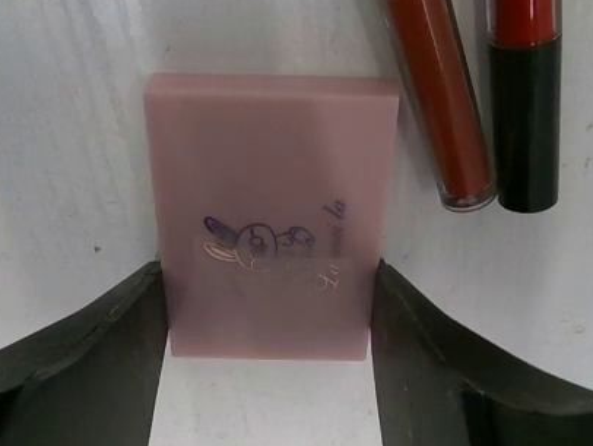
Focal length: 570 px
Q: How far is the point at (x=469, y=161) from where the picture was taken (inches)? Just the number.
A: 4.8
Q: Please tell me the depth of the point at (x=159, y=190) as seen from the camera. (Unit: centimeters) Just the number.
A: 12.7
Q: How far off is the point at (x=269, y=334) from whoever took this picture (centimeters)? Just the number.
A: 14.8
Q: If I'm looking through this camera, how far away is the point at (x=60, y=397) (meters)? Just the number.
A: 0.077
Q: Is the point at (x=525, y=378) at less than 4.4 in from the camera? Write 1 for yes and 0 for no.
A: 1
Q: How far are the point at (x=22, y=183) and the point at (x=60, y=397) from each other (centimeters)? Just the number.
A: 7.5
